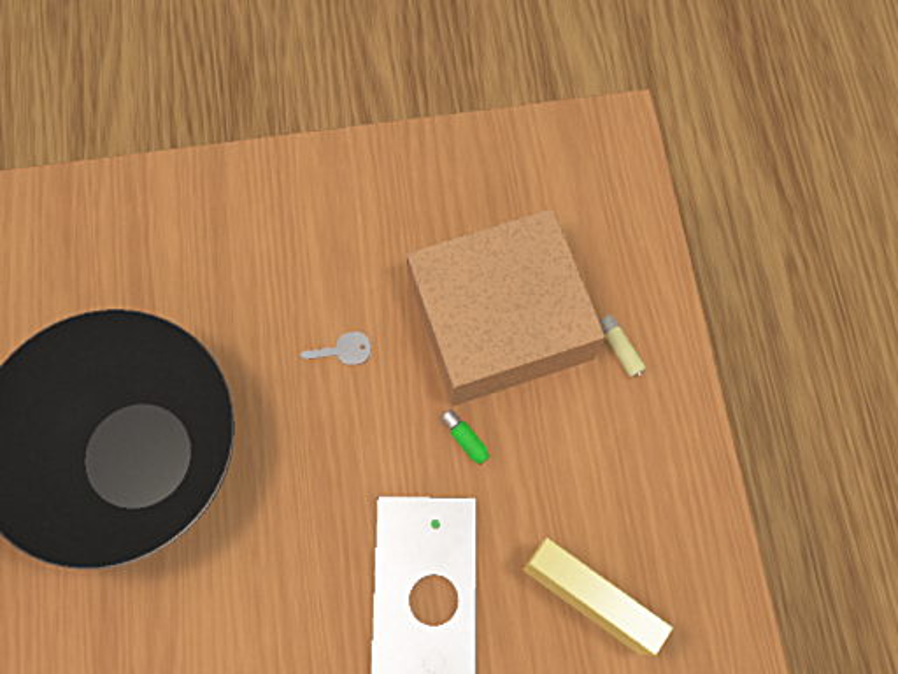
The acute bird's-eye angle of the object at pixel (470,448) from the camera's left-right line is 52°.
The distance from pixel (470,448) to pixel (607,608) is 15.3 cm.
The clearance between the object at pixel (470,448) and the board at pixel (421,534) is 2.5 cm.
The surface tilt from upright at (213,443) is 38°.
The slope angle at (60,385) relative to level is 55°.
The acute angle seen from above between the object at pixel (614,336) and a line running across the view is 61°.
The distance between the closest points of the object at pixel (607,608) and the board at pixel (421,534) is 3.5 cm.
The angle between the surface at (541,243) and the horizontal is 0°.
